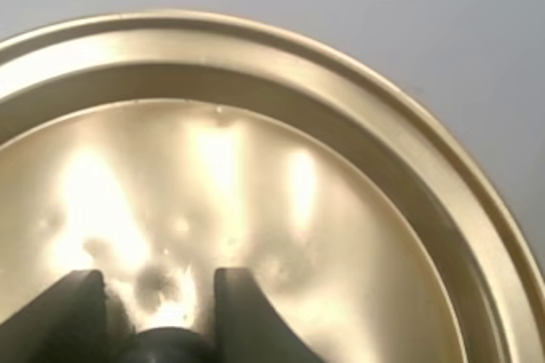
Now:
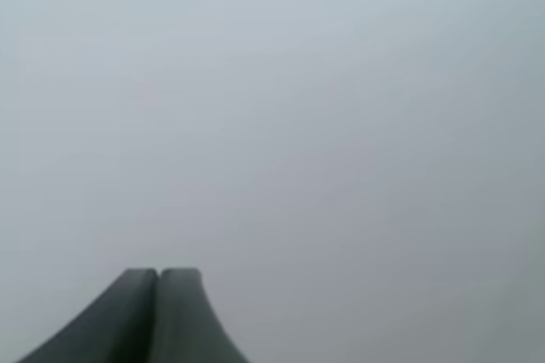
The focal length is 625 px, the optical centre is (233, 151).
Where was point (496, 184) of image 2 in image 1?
[507, 77]
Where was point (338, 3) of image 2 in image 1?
out of view
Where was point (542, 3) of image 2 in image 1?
out of view
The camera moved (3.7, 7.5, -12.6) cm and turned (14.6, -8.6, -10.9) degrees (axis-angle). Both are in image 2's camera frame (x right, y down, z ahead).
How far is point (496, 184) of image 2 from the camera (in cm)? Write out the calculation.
Same point in image 1: (507, 77)
Lens distortion: small
Without the rotation = (507, 77) rotated by (-14.6, 8.6, 10.9) degrees = (627, 305)
Parallax in x = 627 - 496 = 131 px
Pixels from centre = 627 - 233 = 394 px
Depth = (focal length * move right - pixels from centre * move ahead) / parallax = (625 * 3.7 - 394 * (-12.6)) / 131 = (2312.5 - (-4964.4)) / 131 = 7276.9 / 131 = 55.5 cm
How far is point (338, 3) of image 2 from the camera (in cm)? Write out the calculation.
Same point in image 1: out of view, so can't triangulate
Estimated depth: about 53.4 cm
